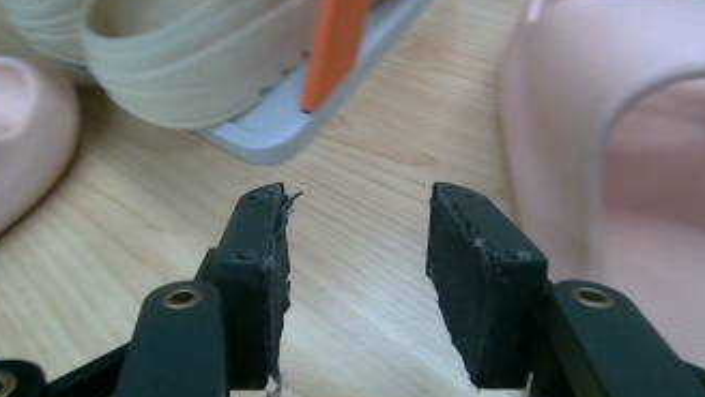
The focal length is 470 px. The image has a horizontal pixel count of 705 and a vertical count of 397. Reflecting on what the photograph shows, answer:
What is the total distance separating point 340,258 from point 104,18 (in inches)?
6.22

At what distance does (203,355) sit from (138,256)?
0.537 feet

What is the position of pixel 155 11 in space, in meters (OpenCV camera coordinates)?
(-0.100, -0.095, 0.230)

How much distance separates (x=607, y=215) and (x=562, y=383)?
13.2cm

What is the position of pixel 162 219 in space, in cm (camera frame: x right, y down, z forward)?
(-8.9, 1.0, 21.3)

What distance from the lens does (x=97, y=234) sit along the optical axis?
0.21 metres

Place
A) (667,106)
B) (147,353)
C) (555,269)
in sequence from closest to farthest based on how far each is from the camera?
(147,353)
(555,269)
(667,106)

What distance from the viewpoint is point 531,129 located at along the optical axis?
172 millimetres

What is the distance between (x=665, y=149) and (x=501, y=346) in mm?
157

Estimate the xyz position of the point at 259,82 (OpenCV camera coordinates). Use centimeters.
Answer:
(-4.5, -5.6, 22.1)

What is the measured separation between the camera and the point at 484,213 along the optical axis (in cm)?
9.1

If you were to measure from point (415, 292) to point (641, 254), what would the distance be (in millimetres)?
80

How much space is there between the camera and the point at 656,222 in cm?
17.8

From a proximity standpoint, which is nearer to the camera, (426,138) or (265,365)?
(265,365)

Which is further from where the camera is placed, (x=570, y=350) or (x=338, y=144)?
(x=338, y=144)

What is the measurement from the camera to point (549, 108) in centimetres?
15.8

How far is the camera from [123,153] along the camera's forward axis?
0.24 meters

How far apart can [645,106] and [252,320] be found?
19.5 centimetres

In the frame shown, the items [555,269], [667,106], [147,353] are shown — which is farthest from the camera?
[667,106]

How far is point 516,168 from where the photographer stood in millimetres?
183

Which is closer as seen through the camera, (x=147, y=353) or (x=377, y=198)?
(x=147, y=353)

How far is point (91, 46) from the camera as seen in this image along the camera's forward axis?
196 millimetres

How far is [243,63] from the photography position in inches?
8.21
